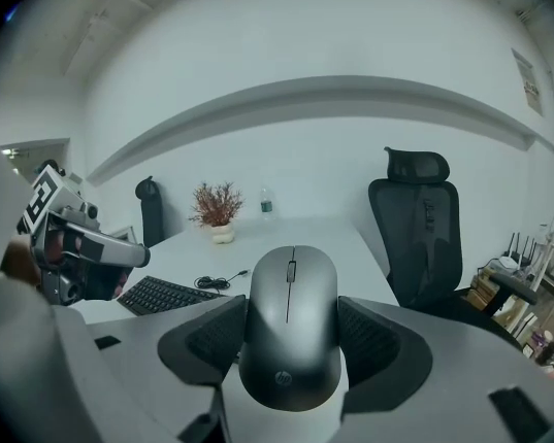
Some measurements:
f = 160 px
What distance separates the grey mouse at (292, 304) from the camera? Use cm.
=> Roughly 8.3 centimeters from the viewpoint.
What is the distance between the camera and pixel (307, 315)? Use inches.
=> The camera is 3.1 inches from pixel (307, 315).
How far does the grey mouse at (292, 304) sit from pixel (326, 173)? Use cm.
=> That's roughly 83.0 centimeters.
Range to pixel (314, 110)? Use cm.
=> It's about 72.5 centimeters away.
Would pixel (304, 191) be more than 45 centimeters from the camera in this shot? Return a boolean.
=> true
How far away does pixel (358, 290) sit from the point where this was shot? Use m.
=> 0.297 meters.
